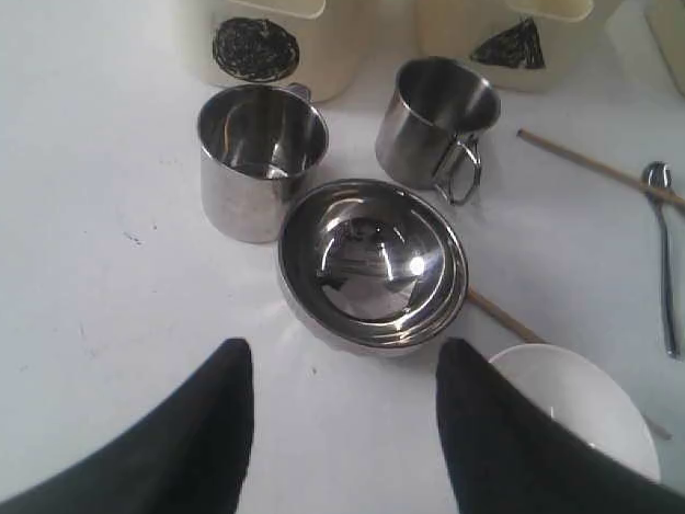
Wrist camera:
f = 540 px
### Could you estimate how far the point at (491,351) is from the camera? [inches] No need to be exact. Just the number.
15

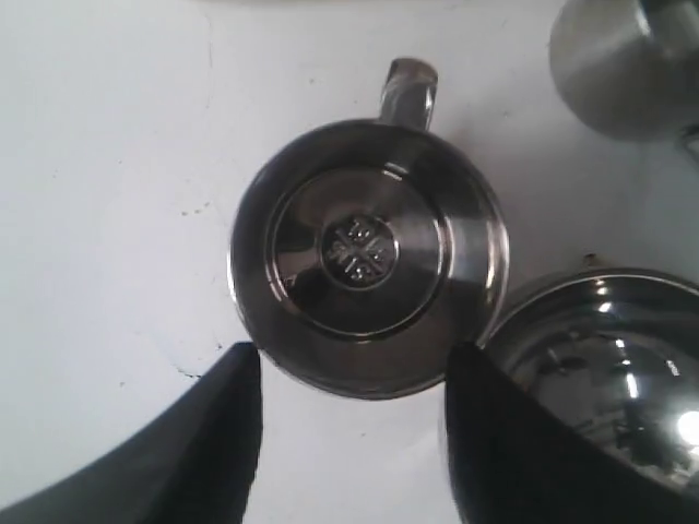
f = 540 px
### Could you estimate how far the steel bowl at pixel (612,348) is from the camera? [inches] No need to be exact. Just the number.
8

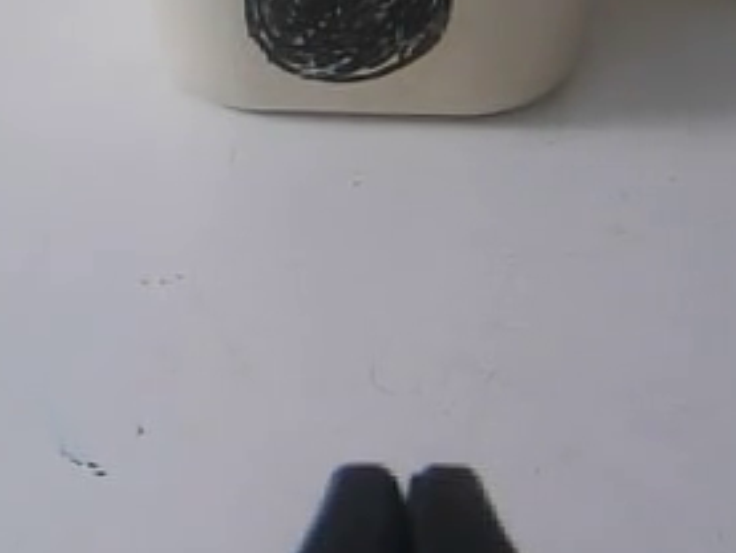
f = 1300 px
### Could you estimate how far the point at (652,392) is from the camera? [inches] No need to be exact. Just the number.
14

